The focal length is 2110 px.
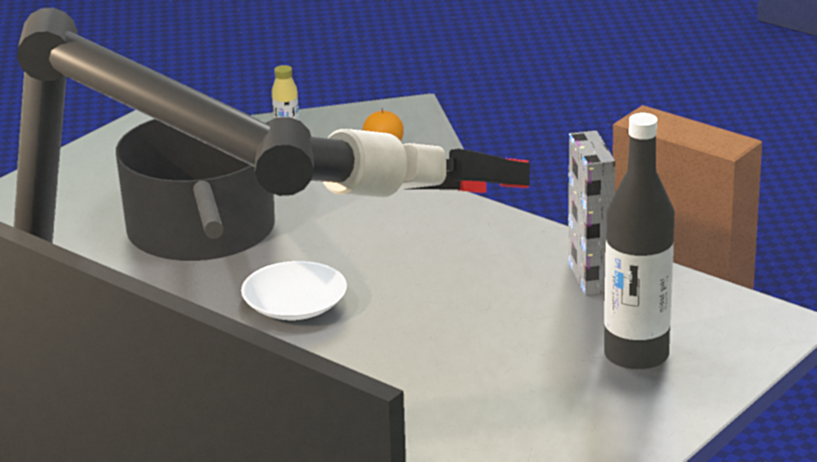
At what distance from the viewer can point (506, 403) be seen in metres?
2.37

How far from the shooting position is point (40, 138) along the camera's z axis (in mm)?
2060

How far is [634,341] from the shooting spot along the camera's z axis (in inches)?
94.78

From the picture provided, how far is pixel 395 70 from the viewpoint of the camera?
5.05 m

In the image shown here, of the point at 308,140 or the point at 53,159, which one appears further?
the point at 53,159

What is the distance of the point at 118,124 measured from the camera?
3.02 metres

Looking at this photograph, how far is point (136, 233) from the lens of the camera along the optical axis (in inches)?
106.04

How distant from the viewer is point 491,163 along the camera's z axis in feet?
6.71

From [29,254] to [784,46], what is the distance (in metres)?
3.39

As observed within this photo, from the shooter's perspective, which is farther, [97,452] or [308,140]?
[97,452]

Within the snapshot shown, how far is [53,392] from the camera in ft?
6.80

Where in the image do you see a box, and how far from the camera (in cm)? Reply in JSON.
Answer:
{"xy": [589, 208], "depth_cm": 251.2}

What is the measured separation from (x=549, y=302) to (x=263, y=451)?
739mm

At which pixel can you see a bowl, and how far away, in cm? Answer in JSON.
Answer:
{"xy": [294, 290], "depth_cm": 259.5}

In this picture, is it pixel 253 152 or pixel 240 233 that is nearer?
pixel 253 152

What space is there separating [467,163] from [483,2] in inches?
135.13

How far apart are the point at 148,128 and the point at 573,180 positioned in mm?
583

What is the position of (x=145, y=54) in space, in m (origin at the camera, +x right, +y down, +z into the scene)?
(-0.643, -0.433, 5.178)

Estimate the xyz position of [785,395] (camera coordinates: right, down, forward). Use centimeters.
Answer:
(67.7, 29.5, 379.8)
